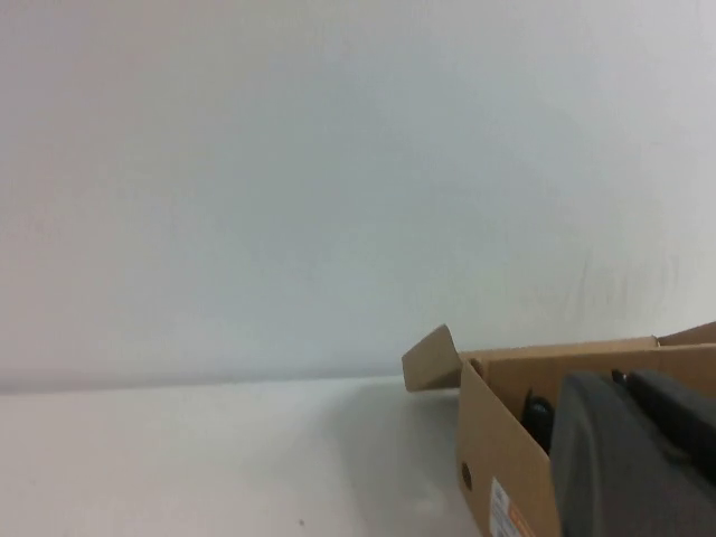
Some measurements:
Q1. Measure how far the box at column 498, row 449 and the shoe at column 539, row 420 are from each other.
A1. ~5.1 cm

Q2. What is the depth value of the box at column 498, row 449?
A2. ~51.3 cm

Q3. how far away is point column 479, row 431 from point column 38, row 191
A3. ~51.5 cm

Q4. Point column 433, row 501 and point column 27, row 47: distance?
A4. ~57.9 cm

